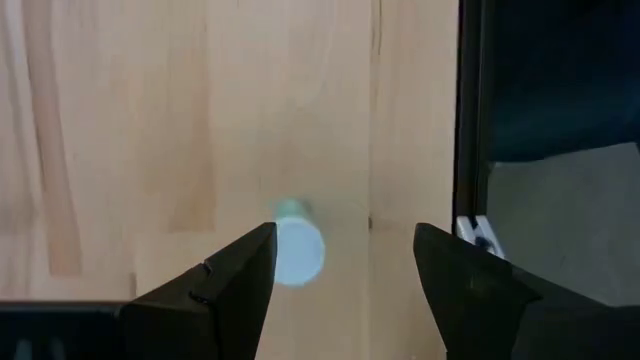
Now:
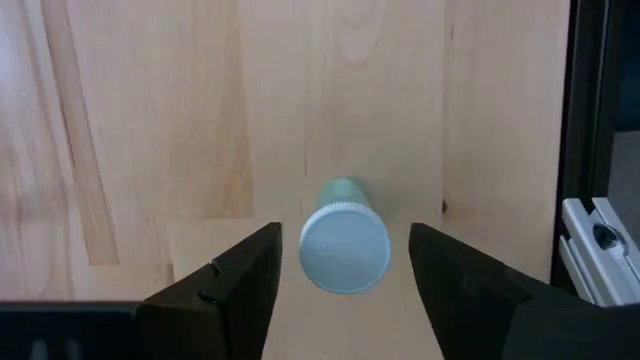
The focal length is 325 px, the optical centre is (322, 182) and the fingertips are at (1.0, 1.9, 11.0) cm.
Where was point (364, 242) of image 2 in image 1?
[306, 251]
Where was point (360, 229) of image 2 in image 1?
[305, 240]
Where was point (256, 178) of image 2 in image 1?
[218, 197]
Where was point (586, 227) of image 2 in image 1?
[471, 238]
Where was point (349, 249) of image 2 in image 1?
[297, 254]
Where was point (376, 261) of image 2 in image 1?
[314, 267]
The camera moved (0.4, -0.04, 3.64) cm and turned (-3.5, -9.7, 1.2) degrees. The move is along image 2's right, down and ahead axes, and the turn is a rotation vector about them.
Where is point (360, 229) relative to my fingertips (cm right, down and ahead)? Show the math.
Same point in image 1: (305, 240)
Lens distortion: small
With the camera's turn undone = (305, 240) rotated by (3.5, 9.7, -1.2) degrees = (361, 220)
Shift in y = 220 - 229 = -9 px, too small to triangulate
Depth ≈ 10.3 cm
Right of the camera = (x - centre x) * depth / focal length = (360 - 322) * 10.3 / 325 = 1.2 cm
Down from the camera = (y - centre y) * depth / focal length = (229 - 182) * 10.3 / 325 = 1.5 cm
From the fingertips = (right, down, depth) - fingertips = (1.2, 1.5, 10.3) - (1.0, 1.9, 11.0) = (0.2, -0.4, -0.7) cm
Between the fingers? yes
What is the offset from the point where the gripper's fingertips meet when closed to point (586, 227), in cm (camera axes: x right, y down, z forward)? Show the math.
Same point in image 1: (471, 238)
Lens distortion: small
With the camera's turn undone = (471, 238) rotated by (3.5, 9.7, -1.2) degrees = (543, 218)
Shift in x = 543 - 586 = -43 px
Pixels from centre = 543 - 322 = 221 px
Depth = (focal length * move right - pixels from centre * move ahead) / shift = (325 * 0.4 - 221 * 3.64) / (-43) = (130 - 804.44) / (-43) = -674.44 / (-43) = 15.7 cm
Right of the camera ≈ 13.0 cm
Down from the camera ≈ 2.2 cm
From the fingertips = (right, down, depth) - fingertips = (13.0, 2.2, 15.7) - (1.0, 1.9, 11.0) = (12.0, 0.3, 4.7) cm
Between the fingers? no
